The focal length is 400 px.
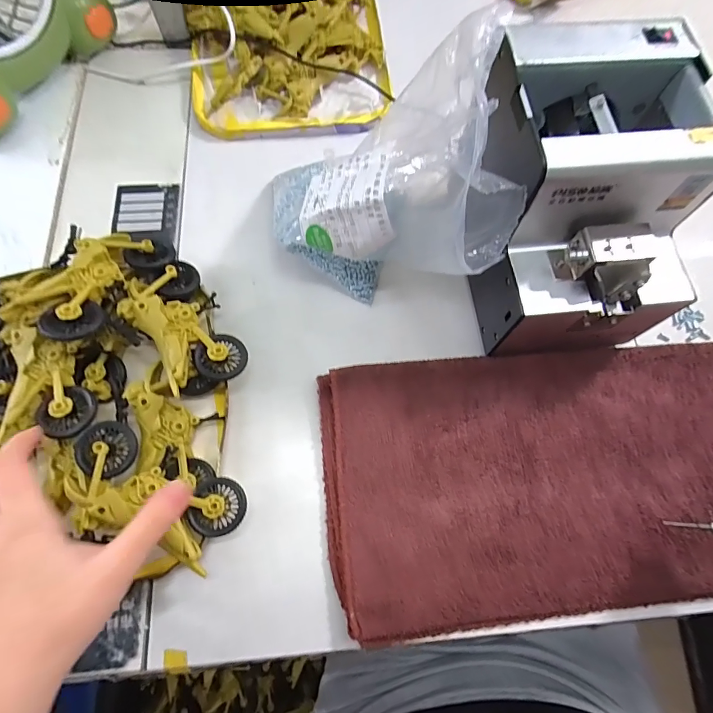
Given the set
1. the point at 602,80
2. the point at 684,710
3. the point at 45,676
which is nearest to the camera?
the point at 45,676

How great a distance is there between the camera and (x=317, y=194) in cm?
29.6

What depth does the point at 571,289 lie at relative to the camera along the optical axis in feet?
0.892

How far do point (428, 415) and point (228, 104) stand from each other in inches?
14.62

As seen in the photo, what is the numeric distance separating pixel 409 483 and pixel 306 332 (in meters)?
0.150

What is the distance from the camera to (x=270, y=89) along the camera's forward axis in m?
0.427

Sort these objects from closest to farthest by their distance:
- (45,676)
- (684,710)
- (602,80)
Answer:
(45,676), (602,80), (684,710)

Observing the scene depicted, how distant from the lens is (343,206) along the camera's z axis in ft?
0.919

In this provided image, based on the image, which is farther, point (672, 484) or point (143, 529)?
point (672, 484)

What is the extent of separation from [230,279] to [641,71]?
333mm

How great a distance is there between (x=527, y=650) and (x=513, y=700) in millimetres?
60

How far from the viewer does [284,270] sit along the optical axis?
368mm

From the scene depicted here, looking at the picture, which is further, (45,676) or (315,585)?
(315,585)

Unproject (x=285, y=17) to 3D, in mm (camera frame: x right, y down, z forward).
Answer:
(-71, -341, 427)

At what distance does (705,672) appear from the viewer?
799 mm

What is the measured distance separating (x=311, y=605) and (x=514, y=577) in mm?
144

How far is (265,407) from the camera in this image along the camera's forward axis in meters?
0.322

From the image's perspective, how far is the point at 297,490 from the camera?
0.299 metres

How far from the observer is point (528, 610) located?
0.264 metres

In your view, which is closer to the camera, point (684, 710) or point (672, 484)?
point (672, 484)

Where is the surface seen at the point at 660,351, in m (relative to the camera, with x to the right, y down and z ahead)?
(0.260, -0.004, 0.335)

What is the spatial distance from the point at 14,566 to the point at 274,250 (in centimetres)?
28.4

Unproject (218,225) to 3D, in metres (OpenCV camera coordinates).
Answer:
(-0.129, -0.122, 0.386)
